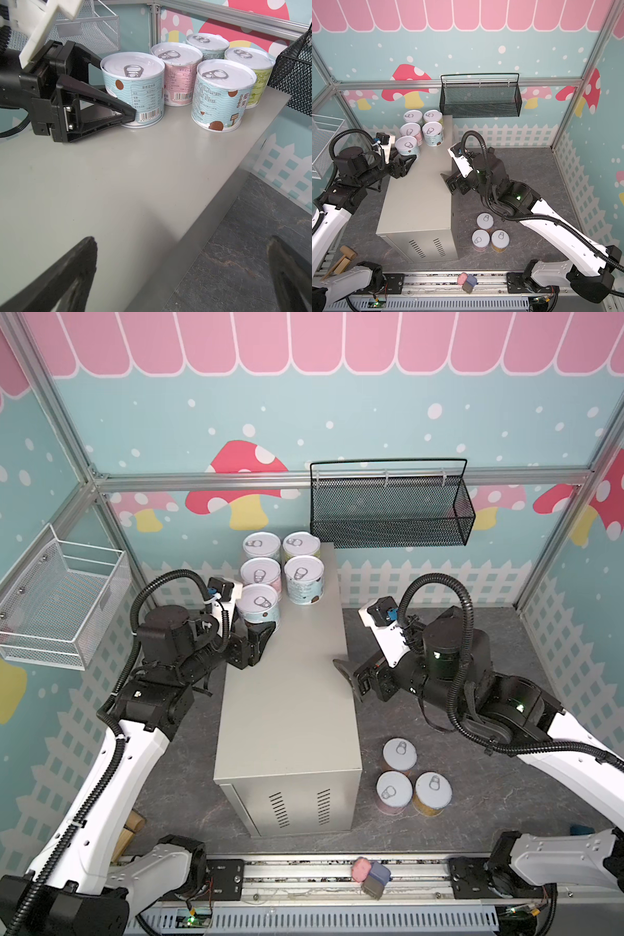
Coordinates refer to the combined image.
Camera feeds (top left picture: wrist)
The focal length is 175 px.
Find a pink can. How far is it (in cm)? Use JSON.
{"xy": [177, 73], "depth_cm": 23.6}
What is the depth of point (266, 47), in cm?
48.5
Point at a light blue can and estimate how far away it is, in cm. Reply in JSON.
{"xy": [133, 81], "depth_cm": 18.4}
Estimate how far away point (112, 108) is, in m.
0.199
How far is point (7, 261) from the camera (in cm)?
12.1
